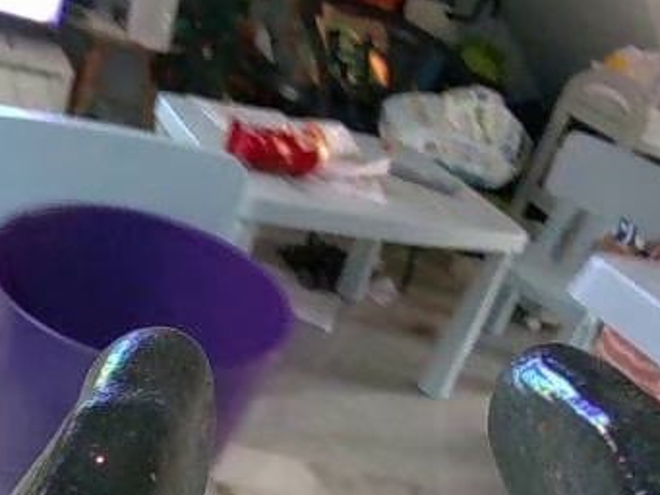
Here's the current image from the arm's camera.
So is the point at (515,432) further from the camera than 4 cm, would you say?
Yes
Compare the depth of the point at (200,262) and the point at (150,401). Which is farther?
The point at (200,262)
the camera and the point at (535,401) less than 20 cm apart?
Yes
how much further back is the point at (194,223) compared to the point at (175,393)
82.8 cm
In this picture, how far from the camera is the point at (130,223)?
79.4 cm
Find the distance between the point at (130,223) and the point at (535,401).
74.2 cm
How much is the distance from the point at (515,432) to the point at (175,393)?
4.1 cm
